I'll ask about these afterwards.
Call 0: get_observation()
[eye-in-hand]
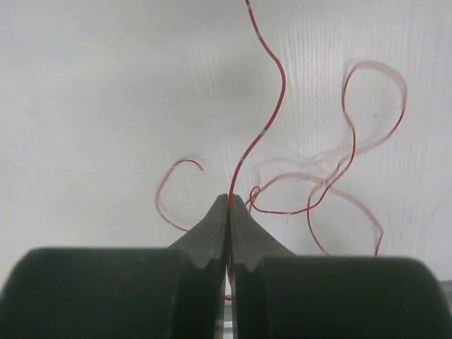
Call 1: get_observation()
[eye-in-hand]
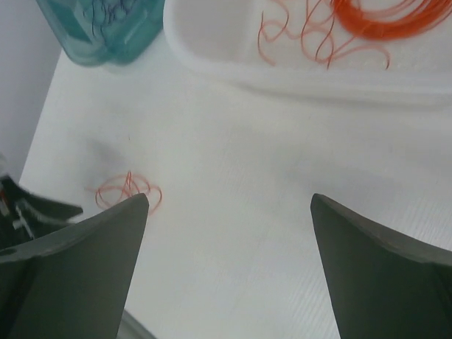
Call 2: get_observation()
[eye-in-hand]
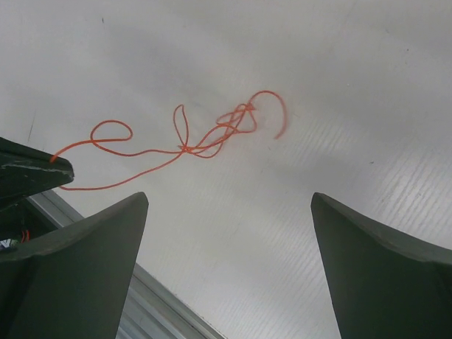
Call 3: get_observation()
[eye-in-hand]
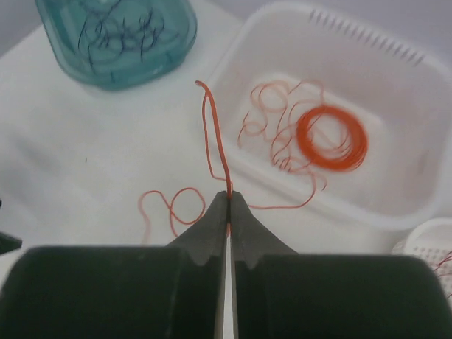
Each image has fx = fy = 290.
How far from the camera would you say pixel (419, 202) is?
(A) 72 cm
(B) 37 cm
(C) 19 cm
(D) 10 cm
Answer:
(B)
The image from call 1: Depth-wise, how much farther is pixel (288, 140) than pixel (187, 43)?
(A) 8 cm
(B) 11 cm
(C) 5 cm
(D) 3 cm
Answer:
(A)
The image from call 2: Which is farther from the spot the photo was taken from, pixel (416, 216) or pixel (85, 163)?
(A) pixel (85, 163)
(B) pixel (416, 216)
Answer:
(A)
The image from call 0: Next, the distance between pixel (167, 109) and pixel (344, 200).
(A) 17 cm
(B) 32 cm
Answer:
(A)
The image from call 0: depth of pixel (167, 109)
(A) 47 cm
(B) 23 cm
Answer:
(B)
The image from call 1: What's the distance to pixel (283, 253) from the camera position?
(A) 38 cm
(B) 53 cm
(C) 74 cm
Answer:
(A)
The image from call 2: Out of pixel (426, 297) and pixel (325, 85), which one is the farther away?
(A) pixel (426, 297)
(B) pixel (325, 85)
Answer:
(B)
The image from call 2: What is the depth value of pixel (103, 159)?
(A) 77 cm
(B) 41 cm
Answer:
(B)
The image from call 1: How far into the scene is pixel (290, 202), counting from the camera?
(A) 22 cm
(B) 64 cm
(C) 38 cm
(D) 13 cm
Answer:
(C)
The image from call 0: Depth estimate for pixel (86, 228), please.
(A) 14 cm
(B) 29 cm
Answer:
(B)
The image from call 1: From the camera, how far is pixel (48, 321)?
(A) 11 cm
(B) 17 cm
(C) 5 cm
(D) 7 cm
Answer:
(D)
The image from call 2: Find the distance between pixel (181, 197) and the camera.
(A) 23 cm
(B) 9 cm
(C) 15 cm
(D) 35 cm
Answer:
(D)
